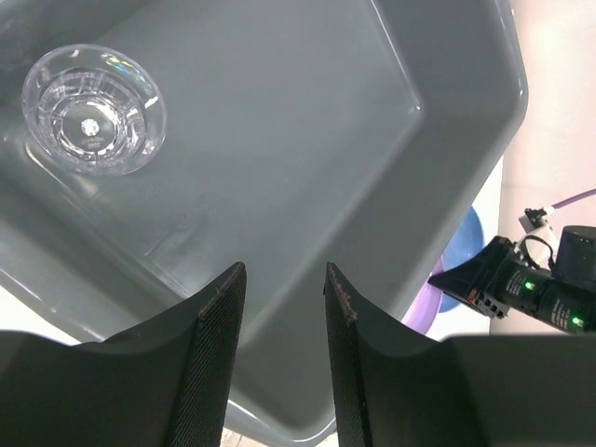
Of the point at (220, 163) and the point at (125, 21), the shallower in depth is the point at (125, 21).
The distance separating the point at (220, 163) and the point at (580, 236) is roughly 39.0 cm.
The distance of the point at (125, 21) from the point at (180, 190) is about 15.2 cm.
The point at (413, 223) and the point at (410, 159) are 11.3 cm apart.
